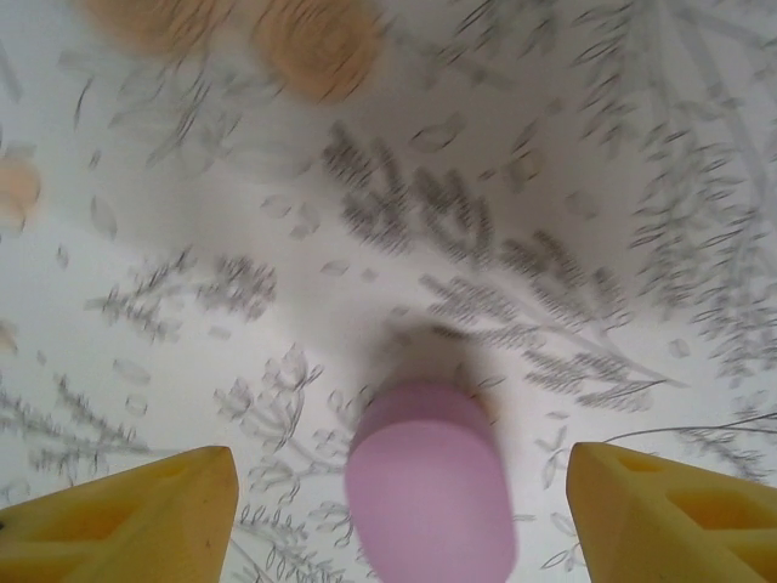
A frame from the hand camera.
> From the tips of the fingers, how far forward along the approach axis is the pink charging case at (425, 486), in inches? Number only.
0.5
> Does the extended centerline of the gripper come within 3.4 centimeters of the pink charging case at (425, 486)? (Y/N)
Y
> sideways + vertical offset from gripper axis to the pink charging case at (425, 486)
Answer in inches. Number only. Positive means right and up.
0.2, -0.8
